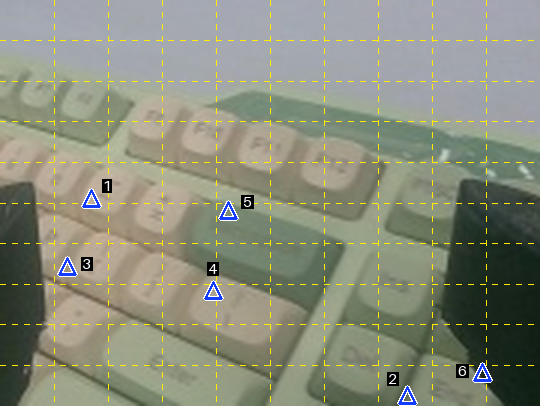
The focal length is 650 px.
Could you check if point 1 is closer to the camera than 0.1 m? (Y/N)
N

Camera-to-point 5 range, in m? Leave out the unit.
0.167

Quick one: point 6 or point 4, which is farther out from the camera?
point 4

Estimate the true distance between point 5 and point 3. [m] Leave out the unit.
0.047

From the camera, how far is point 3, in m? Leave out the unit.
0.171

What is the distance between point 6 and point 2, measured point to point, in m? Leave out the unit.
0.037

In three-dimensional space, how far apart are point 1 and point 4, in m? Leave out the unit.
0.049

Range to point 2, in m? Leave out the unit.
0.134

